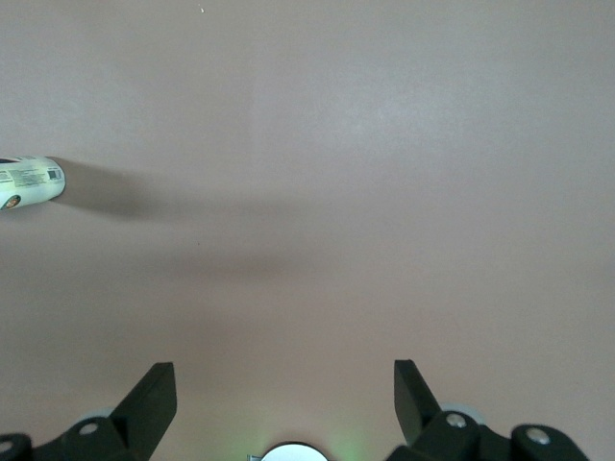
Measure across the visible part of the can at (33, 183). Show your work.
Actual span ≈ 7.3 cm
Edges: (33, 157), (33, 204)
Span in the image = 204 - 157 = 47 px
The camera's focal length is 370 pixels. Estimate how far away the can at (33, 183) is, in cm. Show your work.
Distance = focal length · actual span / span in the image = 370 · 7.3 / 47 = 57.5 cm
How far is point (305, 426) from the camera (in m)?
0.71
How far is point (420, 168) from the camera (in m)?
0.60
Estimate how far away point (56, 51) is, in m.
0.57
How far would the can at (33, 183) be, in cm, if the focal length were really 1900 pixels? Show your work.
Distance = focal length · actual span / span in the image = 1900 · 7.3 / 47 = 295.1 cm
